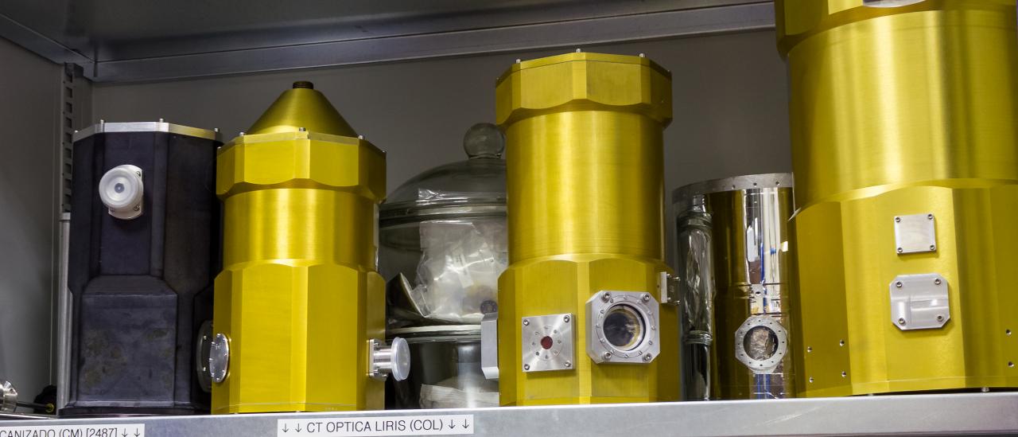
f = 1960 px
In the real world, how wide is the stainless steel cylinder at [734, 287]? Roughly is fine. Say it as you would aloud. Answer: Eleven centimetres.
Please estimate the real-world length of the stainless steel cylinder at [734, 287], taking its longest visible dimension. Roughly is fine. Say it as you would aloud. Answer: Twenty-three centimetres.
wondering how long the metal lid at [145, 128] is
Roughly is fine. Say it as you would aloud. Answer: Fifteen centimetres.
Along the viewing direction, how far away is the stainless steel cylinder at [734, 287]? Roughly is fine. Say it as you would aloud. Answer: Two hundred seven centimetres.
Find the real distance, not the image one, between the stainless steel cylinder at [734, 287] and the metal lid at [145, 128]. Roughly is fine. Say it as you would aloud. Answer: Sixty-five centimetres.
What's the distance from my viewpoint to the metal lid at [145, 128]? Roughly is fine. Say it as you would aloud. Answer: Two hundred nine centimetres.
